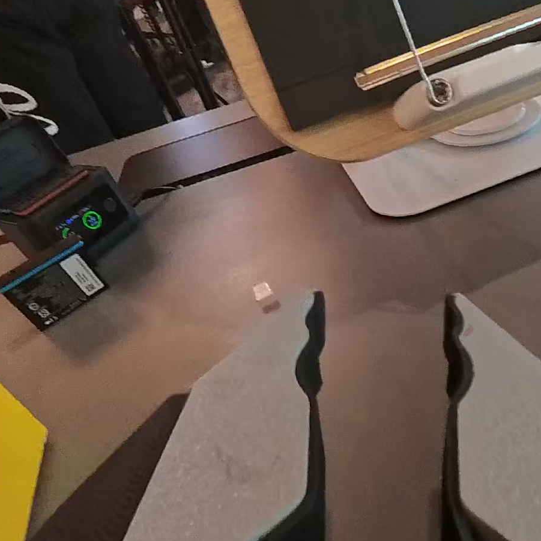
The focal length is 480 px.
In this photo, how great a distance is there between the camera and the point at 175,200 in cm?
45.2

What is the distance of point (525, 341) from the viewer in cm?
20.2

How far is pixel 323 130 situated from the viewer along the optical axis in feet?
0.774

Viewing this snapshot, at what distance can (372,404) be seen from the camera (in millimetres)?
209

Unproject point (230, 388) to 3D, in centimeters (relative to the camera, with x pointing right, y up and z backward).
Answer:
(-0.7, -2.4, -9.7)

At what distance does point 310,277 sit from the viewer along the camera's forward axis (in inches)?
11.90

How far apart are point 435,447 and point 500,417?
11.6 cm

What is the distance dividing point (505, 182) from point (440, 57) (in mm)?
117

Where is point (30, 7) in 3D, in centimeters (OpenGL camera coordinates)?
(-49.0, 55.7, -132.9)

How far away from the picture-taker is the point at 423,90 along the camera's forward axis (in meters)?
0.214

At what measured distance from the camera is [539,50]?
0.687ft

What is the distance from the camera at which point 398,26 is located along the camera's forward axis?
228mm

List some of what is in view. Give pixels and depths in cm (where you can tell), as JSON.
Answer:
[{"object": "black card-like pack", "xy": [53, 289], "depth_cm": 35.4}, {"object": "small clear cube", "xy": [265, 292]}, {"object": "dark charger box", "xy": [47, 195], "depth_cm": 38.8}, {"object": "white stand", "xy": [515, 151], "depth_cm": 32.4}]
